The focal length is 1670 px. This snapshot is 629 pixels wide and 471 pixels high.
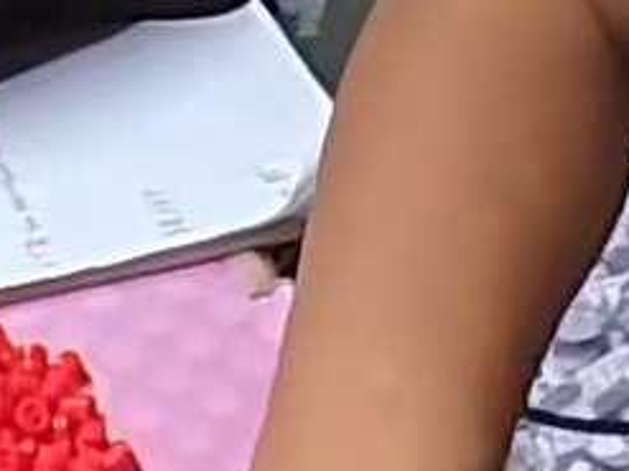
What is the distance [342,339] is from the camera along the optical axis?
0.351 metres

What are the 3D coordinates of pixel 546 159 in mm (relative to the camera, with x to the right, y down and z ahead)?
(51, -17, 381)

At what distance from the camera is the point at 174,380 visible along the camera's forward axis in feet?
1.593

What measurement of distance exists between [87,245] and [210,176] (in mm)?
52

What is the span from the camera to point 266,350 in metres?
0.499

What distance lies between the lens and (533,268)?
37.5 cm

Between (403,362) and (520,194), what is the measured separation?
0.054 metres

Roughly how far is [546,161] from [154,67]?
0.240 m

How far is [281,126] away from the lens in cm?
56.4

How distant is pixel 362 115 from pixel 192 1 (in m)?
0.228

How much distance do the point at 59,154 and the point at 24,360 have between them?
8.9cm

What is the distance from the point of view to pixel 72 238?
1.669 feet

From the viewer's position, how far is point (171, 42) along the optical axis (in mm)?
603

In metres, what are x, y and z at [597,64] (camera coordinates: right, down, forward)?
(0.064, -0.039, 0.390)

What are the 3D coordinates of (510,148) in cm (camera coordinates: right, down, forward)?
(4.4, -2.0, 38.2)

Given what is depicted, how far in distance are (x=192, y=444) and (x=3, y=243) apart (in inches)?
3.59

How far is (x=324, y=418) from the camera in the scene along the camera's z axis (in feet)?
1.107

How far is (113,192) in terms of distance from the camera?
52.7 cm
